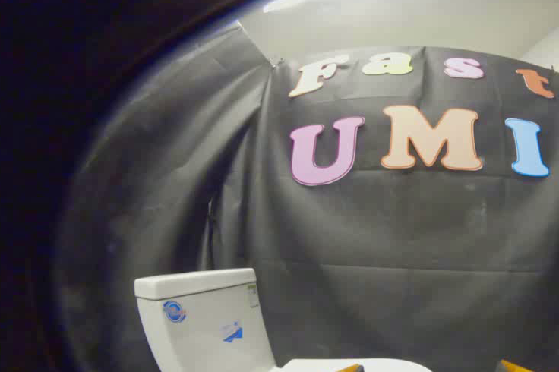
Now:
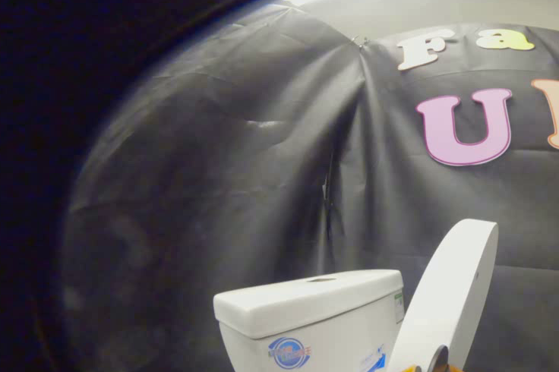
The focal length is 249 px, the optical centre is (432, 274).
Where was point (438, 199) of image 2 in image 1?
[294, 213]
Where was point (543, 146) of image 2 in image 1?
[378, 166]
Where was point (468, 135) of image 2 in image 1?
[323, 159]
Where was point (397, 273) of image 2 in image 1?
[251, 270]
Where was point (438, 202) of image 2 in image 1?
[294, 216]
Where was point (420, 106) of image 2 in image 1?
[293, 133]
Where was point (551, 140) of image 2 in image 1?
[383, 160]
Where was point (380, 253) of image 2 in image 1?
[250, 259]
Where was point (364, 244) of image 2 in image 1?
[238, 252]
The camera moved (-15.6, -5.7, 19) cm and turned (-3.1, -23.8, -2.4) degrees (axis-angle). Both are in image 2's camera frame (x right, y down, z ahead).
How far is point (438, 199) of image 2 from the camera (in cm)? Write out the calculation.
Same point in image 1: (294, 213)
Lens distortion: too large to triangulate
Depth ≈ 73.2 cm
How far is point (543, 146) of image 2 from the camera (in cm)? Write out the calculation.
Same point in image 1: (378, 166)
Lens distortion: too large to triangulate
Depth ≈ 57.1 cm
